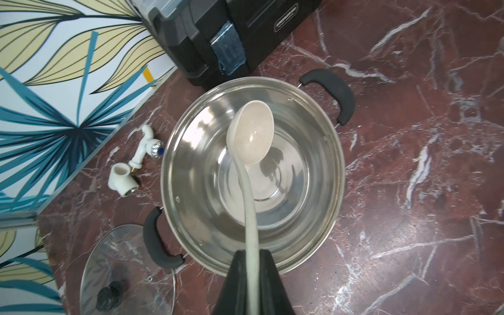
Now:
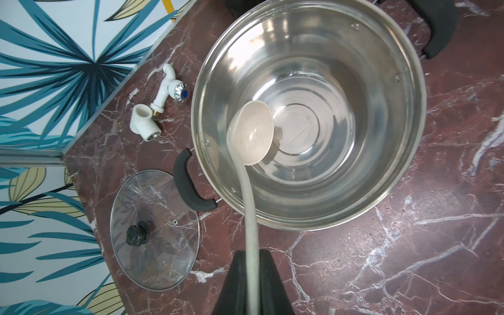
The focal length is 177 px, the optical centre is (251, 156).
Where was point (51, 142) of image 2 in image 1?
[25, 203]
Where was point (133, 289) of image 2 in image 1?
out of view
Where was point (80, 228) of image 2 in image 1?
[47, 296]
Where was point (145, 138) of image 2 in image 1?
[122, 194]
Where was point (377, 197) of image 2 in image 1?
[318, 242]
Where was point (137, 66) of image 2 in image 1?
[119, 126]
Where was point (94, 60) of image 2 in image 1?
[78, 125]
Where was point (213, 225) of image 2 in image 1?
[188, 278]
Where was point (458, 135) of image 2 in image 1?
[391, 174]
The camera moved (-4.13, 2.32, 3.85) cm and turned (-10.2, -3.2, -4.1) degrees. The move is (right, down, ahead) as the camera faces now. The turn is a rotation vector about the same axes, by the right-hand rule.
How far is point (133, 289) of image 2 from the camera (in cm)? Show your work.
Match in image 1: out of view, so can't triangulate
Estimated depth: about 40.4 cm
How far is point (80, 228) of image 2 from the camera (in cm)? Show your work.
Match in image 1: (47, 296)
Lens distortion: small, but non-square pixels can throw off triangulation
Estimated depth: about 48.1 cm
